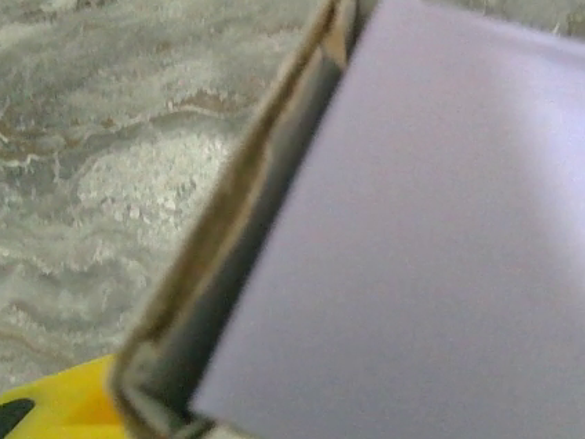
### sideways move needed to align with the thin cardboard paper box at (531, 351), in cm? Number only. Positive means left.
-2

